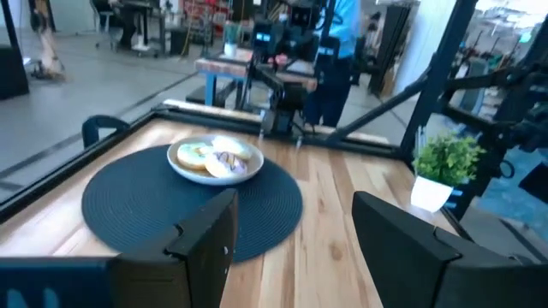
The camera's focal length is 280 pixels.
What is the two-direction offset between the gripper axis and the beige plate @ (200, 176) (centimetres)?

left 15.0, down 15.3

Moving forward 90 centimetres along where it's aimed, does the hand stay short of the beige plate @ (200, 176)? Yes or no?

no

